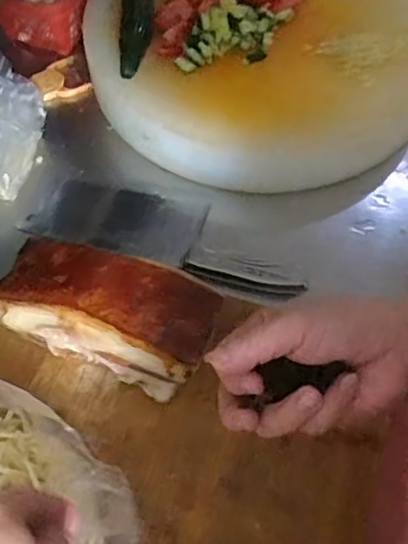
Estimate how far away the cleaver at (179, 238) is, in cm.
59.7
